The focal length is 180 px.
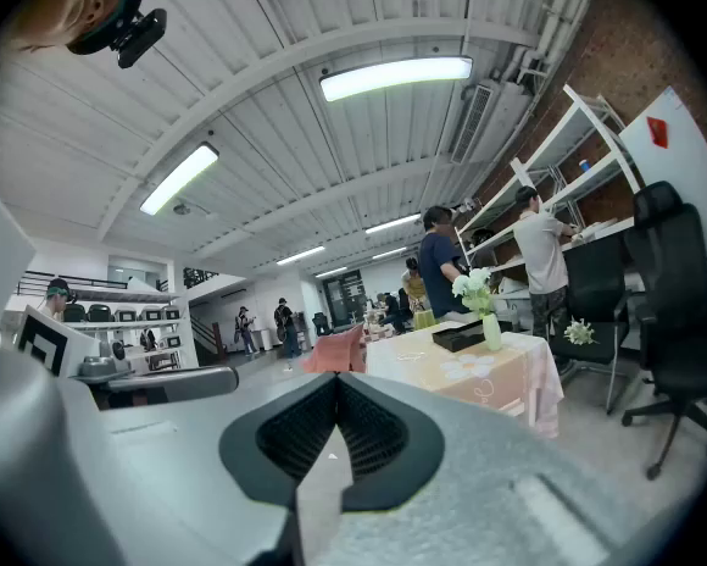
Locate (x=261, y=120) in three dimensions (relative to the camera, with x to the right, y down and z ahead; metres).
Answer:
(-0.863, -1.590, 1.301)

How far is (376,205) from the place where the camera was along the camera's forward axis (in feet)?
11.868

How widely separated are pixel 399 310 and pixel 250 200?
411.1 centimetres

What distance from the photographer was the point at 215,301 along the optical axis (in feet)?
15.653

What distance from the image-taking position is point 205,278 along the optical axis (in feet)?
14.515

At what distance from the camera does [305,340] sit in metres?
4.794

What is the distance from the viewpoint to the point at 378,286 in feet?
17.285

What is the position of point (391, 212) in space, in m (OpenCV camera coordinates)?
(0.909, -1.632, 4.118)

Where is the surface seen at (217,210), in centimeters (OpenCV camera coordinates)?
(-206.5, -112.0, 228.3)

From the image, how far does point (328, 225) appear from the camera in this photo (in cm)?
392.3

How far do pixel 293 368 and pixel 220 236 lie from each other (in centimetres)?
316.3

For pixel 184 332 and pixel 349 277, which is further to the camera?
pixel 349 277

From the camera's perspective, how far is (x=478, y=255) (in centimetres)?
333.0

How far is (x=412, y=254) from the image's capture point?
17.804 ft

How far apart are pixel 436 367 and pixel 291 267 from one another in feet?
16.098

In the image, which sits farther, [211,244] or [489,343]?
[211,244]

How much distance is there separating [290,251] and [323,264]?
101.2cm

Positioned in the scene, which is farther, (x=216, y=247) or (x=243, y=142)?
(x=216, y=247)

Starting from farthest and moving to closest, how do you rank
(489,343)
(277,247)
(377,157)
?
1. (277,247)
2. (377,157)
3. (489,343)

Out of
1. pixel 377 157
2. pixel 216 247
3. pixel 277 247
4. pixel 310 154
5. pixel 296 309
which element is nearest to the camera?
pixel 310 154

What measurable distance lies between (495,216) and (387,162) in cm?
202.6

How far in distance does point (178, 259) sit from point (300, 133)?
323.1 centimetres

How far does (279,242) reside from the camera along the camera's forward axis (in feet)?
13.100
